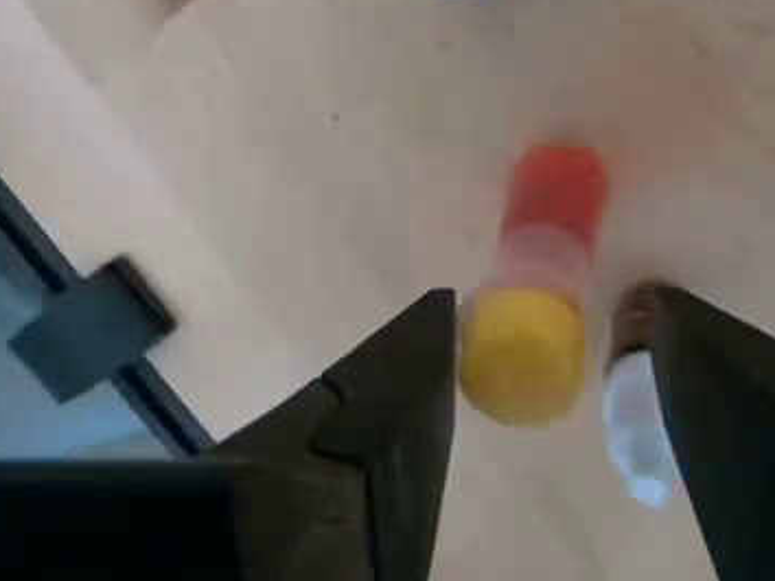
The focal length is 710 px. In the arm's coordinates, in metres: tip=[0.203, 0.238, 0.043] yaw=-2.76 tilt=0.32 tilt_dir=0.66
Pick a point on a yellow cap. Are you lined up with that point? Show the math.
Yellow cap: pixel (524, 351)
Spot straight below the gripper: (552, 317)
Error right in the picture ~ -0.001 m
Error up in the picture ~ 0.002 m
Picture right, in the arm's axes = (cos(yaw), sin(yaw)) = (cos(-2.76), sin(-2.76)) = (-0.928, -0.372)
Picture up, in the arm's axes = (-sin(yaw), cos(yaw)) = (0.372, -0.928)
Move = error right * picture right + error up * picture up = -0.001 * (-0.928, -0.372) + 0.002 * (0.372, -0.928) = (0.002, -0.001) m
New position = tip + move = (0.203, 0.238) + (0.002, -0.001) = (0.205, 0.237) m
Distance to move = sqrt(0.002**2 + (-0.001)**2) = 0.002 m
Lined up (within 0.02 m)? 0.002 < 0.02, so yes
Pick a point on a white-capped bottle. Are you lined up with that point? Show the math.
White-capped bottle: pixel (631, 433)
Spot straight below the gripper: (552, 317)
Error right in the picture ~ 0.013 m
Error up in the picture ~ -0.027 m
Picture right, in the arm's axes = (cos(yaw), sin(yaw)) = (cos(-2.76), sin(-2.76)) = (-0.928, -0.372)
Picture up, in the arm's axes = (-sin(yaw), cos(yaw)) = (0.372, -0.928)
Move = error right * picture right + error up * picture up = 0.013 * (-0.928, -0.372) + (-0.027) * (0.372, -0.928) = (-0.022, 0.020) m
New position = tip + move = (0.203, 0.238) + (-0.022, 0.020) = (0.181, 0.258) m
Distance to move = sqrt((-0.022)**2 + 0.020**2) = 0.030 m
Lined up (within 0.02 m)? 0.030 >= 0.02, so no
